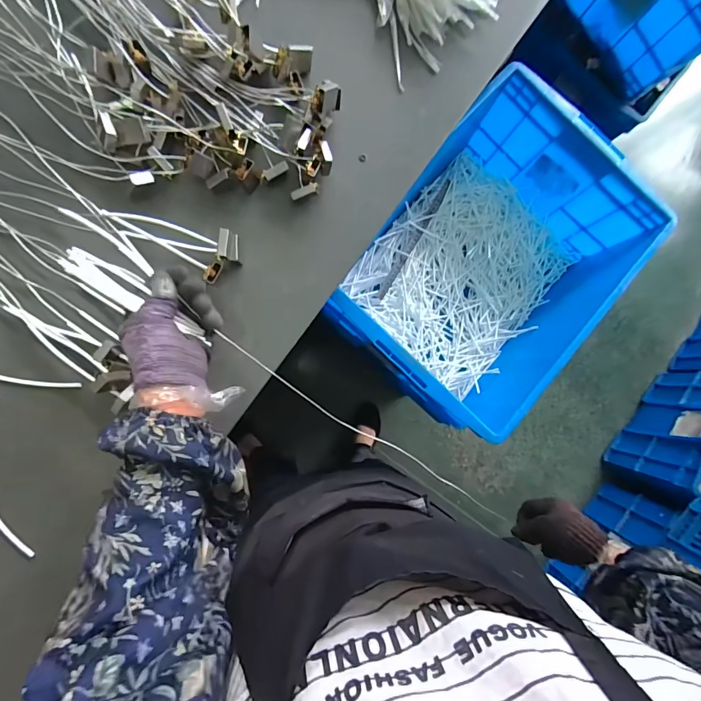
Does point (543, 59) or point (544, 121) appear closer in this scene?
point (544, 121)

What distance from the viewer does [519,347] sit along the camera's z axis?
75.8 centimetres

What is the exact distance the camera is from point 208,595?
350mm

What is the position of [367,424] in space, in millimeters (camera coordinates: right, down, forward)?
(52, 222, 1173)

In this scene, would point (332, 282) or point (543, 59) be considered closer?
point (332, 282)

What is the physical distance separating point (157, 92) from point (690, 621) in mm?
781

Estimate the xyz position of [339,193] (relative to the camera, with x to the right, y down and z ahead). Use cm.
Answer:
(-1.5, -21.1, 52.3)

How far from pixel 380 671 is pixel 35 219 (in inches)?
22.02

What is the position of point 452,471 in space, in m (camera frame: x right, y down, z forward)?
(0.309, 0.365, 1.178)

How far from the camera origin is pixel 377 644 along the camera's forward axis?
0.211 m

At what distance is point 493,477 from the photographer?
117.9cm

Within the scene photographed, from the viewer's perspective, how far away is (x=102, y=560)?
0.285 meters

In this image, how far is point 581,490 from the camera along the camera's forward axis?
3.759 feet

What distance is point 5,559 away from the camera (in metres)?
0.458

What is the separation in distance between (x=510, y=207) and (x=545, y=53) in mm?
564

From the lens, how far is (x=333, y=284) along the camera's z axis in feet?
1.691

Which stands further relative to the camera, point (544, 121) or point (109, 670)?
point (544, 121)

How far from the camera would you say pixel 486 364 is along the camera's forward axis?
2.666ft

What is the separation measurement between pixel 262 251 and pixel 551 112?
56.4cm

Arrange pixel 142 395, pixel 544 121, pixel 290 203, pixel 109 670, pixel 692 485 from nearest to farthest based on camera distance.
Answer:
pixel 109 670
pixel 142 395
pixel 290 203
pixel 544 121
pixel 692 485

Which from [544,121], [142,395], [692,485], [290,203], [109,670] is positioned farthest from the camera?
[692,485]

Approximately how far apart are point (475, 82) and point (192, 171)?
1.340 ft

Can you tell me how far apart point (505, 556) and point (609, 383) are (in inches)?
41.89
